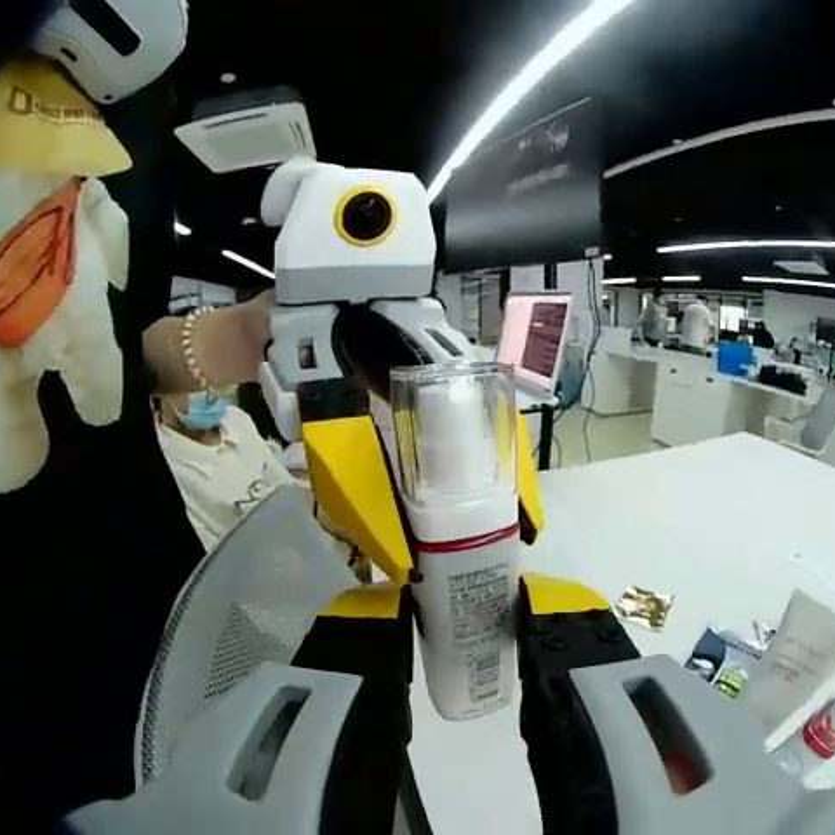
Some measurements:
1. If the white bottle near (x=453, y=409) and the gold packet near (x=641, y=607) were packed in a box in reverse order from how the photo shows them, which side would the gold packet near (x=641, y=607) be on, right or left?
a. left
b. right
a
2. If you listed the objects in the order a Hebrew reader scans a line, which comes first, the white bottle near (x=453, y=409) or the gold packet near (x=641, y=607)?
a. the white bottle
b. the gold packet
b
3. If the white bottle near (x=453, y=409) and the gold packet near (x=641, y=607) swapped places, would the white bottle near (x=453, y=409) end up closer to the camera than it is now?
a. yes
b. no
b
